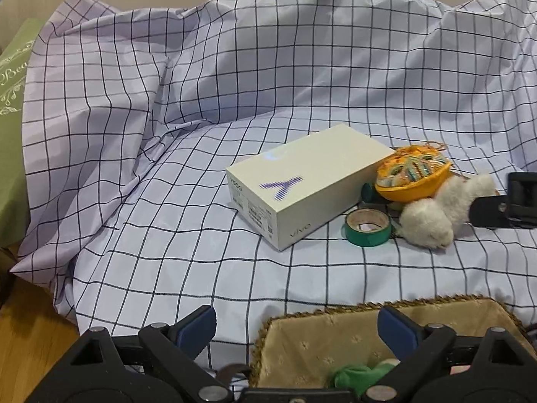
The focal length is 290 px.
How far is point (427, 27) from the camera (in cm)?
35.6
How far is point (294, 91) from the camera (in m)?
0.466
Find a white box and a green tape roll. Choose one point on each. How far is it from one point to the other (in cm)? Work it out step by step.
White box: pixel (290, 189), depth ≈ 25.7 cm
Green tape roll: pixel (373, 237), depth ≈ 26.4 cm
Difference across the image ≈ 8.9 cm
Depth difference = 26.4 - 25.7 = 0.7 cm
Distance = sqrt(difference across the image^2 + depth difference^2) = sqrt(8.9^2 + 0.7^2) = 8.9 cm
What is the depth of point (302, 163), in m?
0.285
